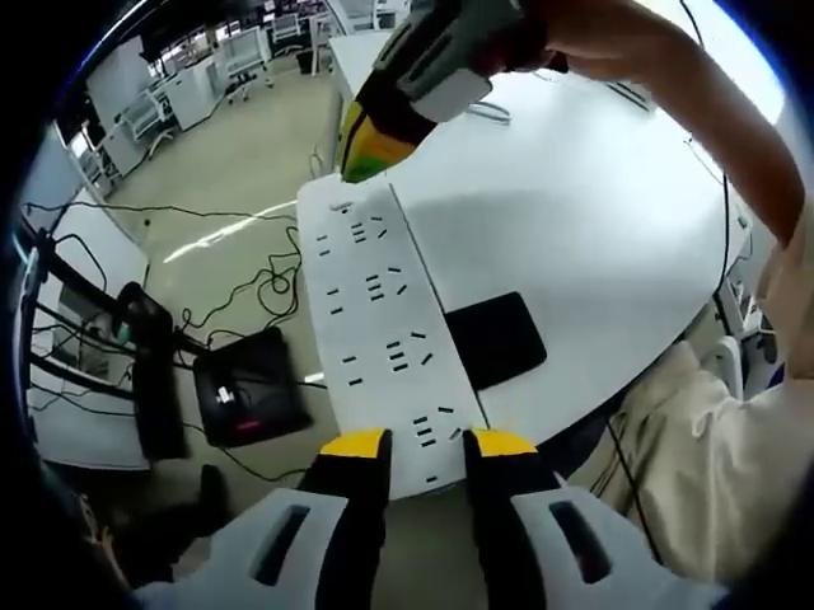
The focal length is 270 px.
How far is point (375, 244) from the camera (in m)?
0.165
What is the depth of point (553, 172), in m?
0.236
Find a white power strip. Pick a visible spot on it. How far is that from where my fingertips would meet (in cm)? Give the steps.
Where the fingertips would meet: at (418, 410), depth ≈ 12.4 cm
White power strip: at (391, 362), depth ≈ 13.8 cm
Ahead = object depth − fingertip depth = 13.8 − 12.4 = 1.4 cm
Right of the fingertips ≈ -1.4 cm
Down from the fingertips ≈ -2.1 cm
Total distance = √(ahead² + right² + down²) = √(1.4² + (-1.4)² + (-2.1)²) = 2.9 cm
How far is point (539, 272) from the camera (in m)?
0.182
